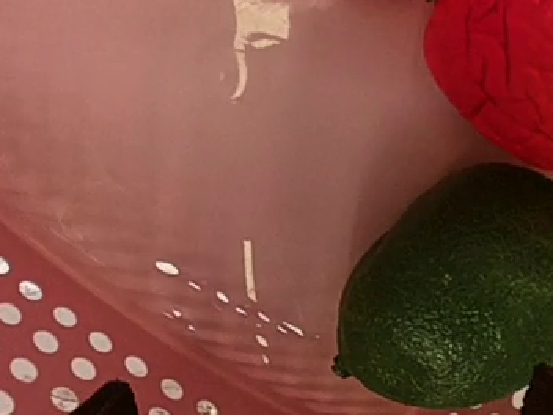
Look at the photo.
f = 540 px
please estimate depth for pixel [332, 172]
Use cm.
Close to 17.6 cm.
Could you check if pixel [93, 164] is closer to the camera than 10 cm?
No
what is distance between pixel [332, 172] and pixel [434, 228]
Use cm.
I get 4.8 cm.
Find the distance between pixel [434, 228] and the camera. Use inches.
Estimated at 5.5 in.
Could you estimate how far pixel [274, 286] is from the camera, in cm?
Pixel [274, 286] sits about 19.1 cm away.
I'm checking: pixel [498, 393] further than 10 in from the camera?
No
